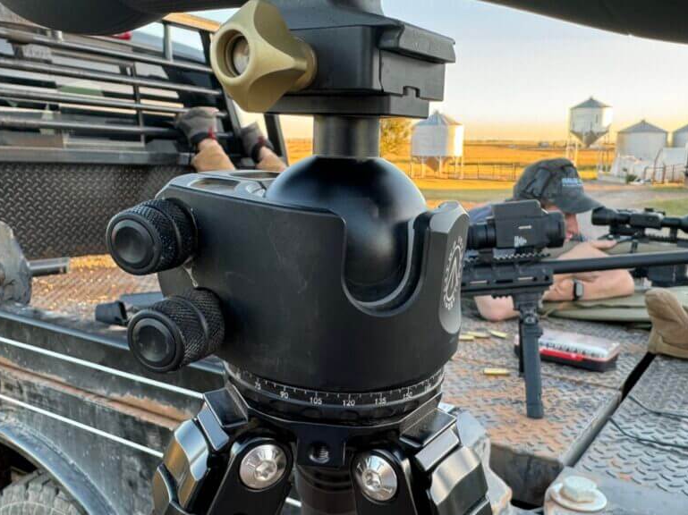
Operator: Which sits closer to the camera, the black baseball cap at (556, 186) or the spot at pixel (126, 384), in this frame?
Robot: the spot at pixel (126, 384)
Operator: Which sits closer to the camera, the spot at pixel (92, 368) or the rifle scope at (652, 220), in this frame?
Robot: the spot at pixel (92, 368)
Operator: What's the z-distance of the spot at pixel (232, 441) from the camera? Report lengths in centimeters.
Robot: 87.8 cm
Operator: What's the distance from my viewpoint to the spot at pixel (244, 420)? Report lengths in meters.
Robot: 0.884 m
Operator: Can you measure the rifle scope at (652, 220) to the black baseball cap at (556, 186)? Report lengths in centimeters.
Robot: 27.2 cm
